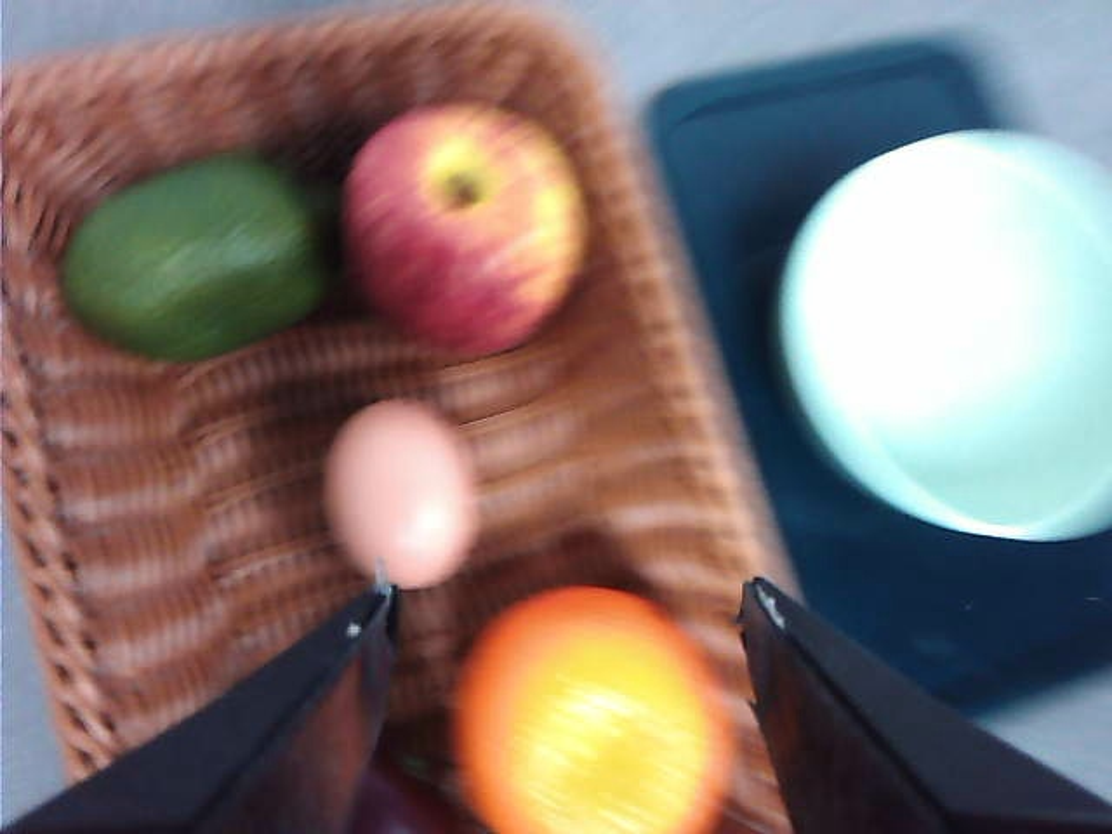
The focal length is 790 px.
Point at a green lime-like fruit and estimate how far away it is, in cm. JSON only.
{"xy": [195, 261], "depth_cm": 22.3}
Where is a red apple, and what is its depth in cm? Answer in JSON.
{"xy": [464, 225], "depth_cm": 21.9}
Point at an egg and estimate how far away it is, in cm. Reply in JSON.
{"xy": [400, 476], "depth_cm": 23.8}
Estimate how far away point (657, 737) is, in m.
0.22
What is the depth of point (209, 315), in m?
0.23
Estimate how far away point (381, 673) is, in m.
0.12
